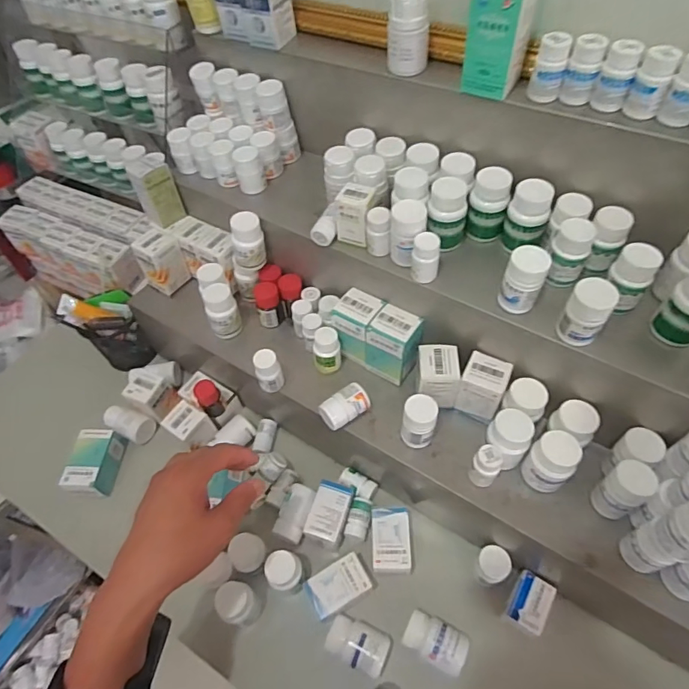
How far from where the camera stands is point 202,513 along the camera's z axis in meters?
0.375

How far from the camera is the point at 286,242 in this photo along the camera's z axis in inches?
21.97

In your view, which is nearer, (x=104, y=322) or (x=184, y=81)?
(x=184, y=81)

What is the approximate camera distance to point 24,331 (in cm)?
101.6

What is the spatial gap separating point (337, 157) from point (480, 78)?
15.6 centimetres

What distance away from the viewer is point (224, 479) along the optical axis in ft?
1.794

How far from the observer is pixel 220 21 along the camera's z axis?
504 millimetres

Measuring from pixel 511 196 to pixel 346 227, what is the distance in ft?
0.536

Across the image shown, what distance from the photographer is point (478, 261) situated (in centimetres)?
48.5

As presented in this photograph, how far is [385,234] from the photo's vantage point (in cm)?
46.0

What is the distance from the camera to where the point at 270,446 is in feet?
2.067

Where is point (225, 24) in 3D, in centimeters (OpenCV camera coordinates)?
(-13.0, -35.0, 50.2)

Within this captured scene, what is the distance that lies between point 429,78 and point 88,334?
0.539 meters

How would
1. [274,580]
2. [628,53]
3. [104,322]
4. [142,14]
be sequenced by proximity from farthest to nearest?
[104,322] → [142,14] → [274,580] → [628,53]

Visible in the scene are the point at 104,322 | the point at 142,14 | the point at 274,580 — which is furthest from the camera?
the point at 104,322

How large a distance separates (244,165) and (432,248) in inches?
9.80

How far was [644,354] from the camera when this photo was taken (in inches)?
16.53

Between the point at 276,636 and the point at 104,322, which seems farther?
the point at 104,322

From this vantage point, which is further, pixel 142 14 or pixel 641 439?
pixel 142 14

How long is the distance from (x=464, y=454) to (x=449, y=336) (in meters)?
0.124

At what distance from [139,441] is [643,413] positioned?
596 mm

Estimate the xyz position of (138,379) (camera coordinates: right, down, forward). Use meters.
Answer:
(-0.278, 0.047, 0.626)

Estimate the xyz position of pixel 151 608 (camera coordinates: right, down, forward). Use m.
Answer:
(-0.138, 0.188, 0.335)
